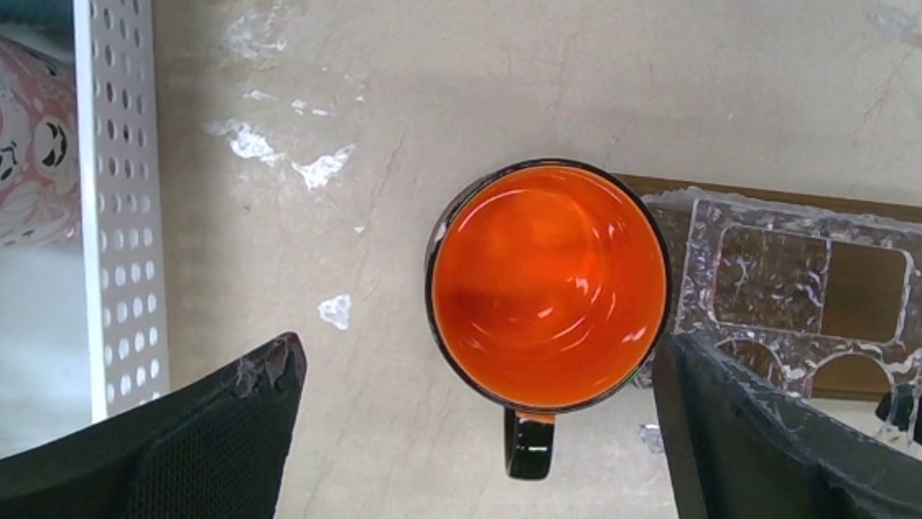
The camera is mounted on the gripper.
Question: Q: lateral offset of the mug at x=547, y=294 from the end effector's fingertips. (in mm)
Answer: Right: 16 millimetres

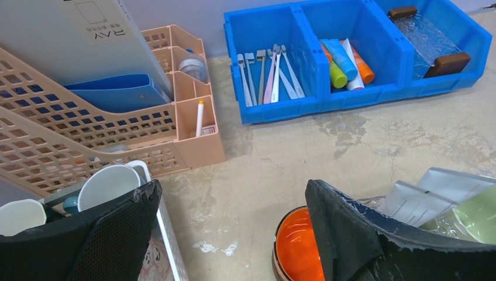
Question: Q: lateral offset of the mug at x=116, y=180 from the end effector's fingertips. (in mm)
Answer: Left: 182 millimetres

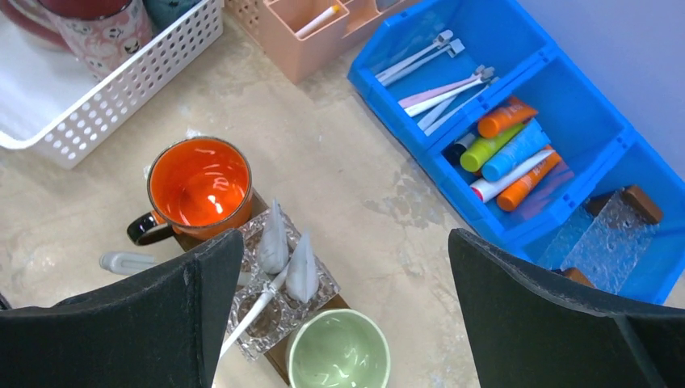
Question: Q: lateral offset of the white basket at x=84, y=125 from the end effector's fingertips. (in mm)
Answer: Left: 276 millimetres

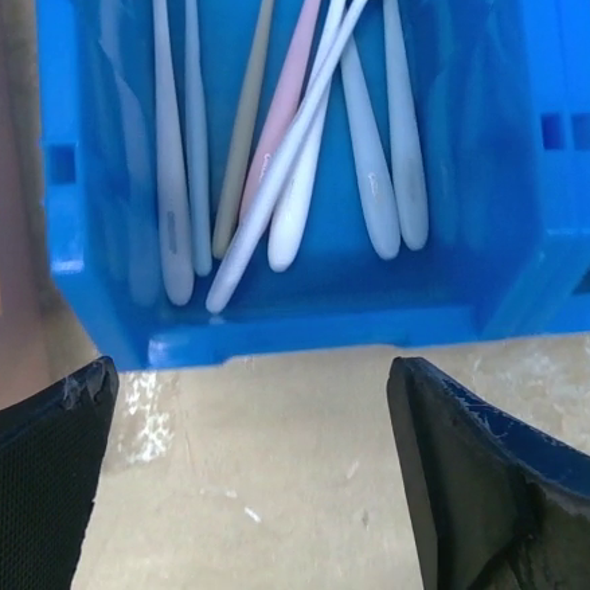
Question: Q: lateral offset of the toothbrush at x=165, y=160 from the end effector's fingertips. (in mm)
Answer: Left: 50 millimetres

